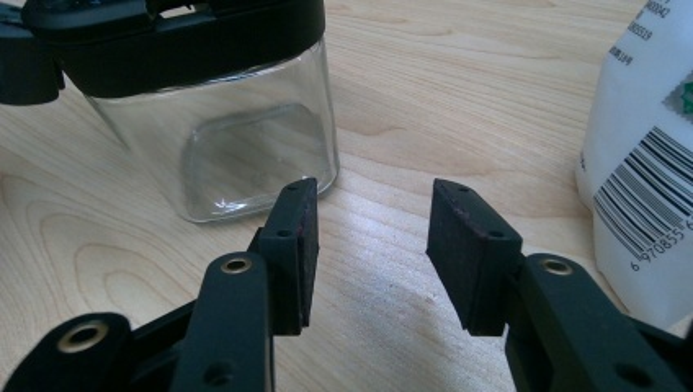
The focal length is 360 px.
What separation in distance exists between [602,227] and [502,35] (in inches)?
5.91

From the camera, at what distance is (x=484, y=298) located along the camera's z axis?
0.076m

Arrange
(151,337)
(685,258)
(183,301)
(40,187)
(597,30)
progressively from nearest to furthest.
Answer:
(151,337) → (685,258) → (183,301) → (40,187) → (597,30)

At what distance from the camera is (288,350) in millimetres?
114

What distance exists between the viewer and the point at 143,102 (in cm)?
9.3

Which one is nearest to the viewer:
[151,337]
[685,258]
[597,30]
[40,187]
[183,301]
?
[151,337]

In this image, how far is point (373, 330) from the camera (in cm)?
11.5

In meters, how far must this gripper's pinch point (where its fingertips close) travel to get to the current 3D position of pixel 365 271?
0.026

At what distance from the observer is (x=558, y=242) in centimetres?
13.0

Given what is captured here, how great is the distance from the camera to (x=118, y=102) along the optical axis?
0.092 metres

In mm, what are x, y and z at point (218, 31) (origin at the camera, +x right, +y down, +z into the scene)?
(-31, -39, 85)

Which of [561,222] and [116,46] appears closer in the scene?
[116,46]

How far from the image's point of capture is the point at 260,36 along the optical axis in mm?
89

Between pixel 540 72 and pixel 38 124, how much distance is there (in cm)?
28.1

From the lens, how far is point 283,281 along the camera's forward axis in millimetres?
74

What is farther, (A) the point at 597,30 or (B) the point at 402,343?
(A) the point at 597,30

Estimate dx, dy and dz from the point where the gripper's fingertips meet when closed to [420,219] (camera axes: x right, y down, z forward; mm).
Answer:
(21, 3, 28)

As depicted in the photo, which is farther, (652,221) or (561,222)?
(561,222)

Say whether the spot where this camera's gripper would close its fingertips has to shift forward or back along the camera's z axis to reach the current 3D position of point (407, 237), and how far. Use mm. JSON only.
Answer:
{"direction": "forward", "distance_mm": 24}

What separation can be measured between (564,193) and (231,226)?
0.136m

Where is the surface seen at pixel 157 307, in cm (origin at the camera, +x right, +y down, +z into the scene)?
(-6.7, 4.0, 12.6)

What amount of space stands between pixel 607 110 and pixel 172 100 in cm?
13.1

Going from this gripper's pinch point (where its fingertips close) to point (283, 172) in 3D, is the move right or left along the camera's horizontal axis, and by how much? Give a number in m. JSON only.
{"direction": "left", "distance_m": 0.032}

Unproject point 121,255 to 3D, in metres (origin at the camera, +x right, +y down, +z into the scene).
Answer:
(-0.090, 0.024, 0.141)

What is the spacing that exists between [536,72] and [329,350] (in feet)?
0.586

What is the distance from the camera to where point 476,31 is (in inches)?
8.77

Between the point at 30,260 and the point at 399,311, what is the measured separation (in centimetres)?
14.9
